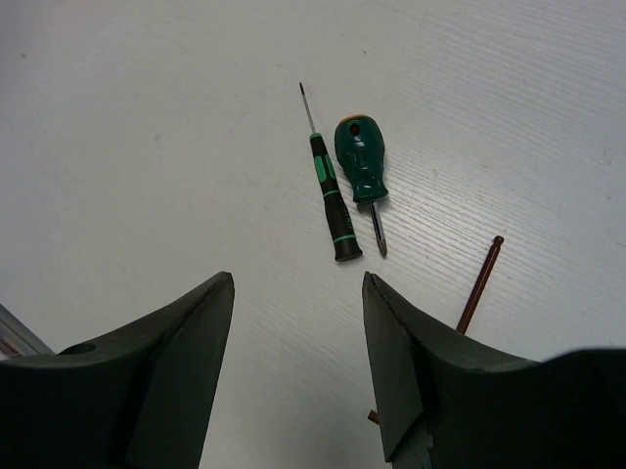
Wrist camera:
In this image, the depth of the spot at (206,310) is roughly 114 mm.
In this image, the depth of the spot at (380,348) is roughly 112 mm.
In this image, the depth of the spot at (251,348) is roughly 281 mm.
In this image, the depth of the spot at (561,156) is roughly 251 mm.
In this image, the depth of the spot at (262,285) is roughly 287 mm.
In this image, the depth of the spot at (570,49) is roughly 261 mm.
